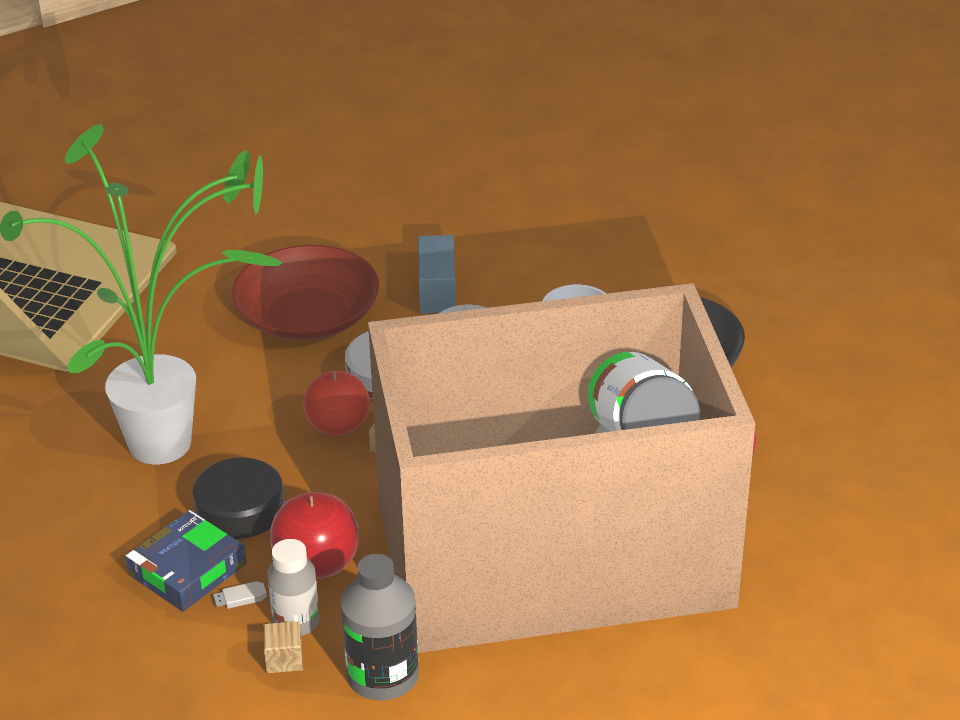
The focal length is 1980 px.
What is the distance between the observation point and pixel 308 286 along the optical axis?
2.18 m

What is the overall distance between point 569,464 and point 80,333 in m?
0.69

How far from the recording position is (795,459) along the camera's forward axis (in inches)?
76.84

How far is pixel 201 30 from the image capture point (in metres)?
2.63

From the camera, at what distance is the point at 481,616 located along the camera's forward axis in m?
1.74

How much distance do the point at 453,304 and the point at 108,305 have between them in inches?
14.69

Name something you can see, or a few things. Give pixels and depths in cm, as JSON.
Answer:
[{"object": "block", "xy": [436, 273], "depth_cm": 212.3}, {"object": "plug", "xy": [241, 595], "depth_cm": 180.6}]

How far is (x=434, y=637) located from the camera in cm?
175.0

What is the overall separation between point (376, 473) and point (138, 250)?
46.0cm

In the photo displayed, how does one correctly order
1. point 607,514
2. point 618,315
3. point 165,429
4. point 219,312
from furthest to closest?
point 219,312
point 165,429
point 618,315
point 607,514

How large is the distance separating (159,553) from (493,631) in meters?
0.32

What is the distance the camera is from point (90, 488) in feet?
6.34

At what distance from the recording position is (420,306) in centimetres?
213.7

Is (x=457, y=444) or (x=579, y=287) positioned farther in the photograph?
(x=579, y=287)

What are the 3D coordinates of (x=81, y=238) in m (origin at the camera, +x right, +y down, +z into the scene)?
(-0.450, -0.137, 2.243)

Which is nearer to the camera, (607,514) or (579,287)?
(607,514)

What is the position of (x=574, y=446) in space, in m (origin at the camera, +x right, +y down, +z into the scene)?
(0.078, 0.071, 1.639)

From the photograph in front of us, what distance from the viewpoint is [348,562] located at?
1814 mm
